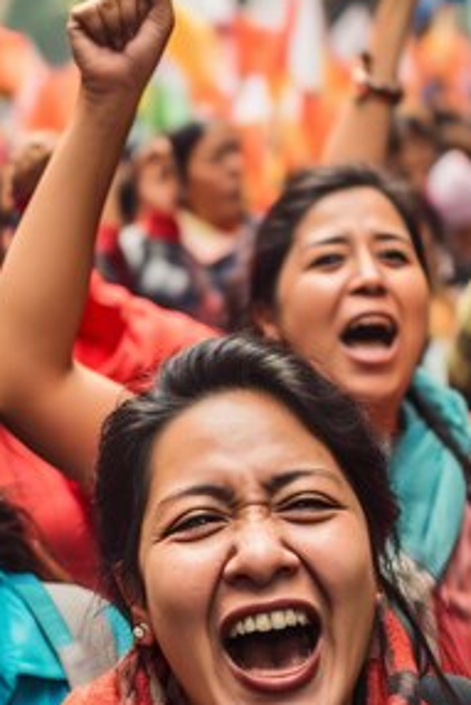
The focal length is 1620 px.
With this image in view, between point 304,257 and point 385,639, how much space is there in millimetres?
1241

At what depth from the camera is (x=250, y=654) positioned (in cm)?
183

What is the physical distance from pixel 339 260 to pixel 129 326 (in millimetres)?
439

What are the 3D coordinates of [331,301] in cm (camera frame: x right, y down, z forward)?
(18, -9, 301)

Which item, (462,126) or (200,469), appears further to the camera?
(462,126)

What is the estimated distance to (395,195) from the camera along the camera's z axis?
126 inches

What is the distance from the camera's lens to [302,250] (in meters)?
3.09

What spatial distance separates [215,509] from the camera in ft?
6.10

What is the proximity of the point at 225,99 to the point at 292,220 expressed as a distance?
24.3 feet

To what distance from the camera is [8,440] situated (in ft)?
9.99

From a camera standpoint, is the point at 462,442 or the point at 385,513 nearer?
the point at 385,513

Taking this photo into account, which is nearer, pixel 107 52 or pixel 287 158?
pixel 107 52

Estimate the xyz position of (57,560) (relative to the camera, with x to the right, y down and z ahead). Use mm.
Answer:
(-318, 373, 2882)

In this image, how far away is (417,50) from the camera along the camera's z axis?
1584cm

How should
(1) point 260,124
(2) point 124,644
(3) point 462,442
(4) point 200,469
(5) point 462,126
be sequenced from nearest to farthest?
(4) point 200,469 < (2) point 124,644 < (3) point 462,442 < (5) point 462,126 < (1) point 260,124

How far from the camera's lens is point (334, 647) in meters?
1.82

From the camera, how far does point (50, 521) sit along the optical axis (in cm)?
294

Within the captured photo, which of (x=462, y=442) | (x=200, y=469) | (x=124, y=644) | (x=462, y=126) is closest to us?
(x=200, y=469)

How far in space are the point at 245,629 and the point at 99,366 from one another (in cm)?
139

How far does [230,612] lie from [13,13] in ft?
237

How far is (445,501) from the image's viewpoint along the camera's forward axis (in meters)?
2.79

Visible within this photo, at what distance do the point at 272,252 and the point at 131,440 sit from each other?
48.4 inches

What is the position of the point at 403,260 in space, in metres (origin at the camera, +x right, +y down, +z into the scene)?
(0.32, -0.18, 3.09)
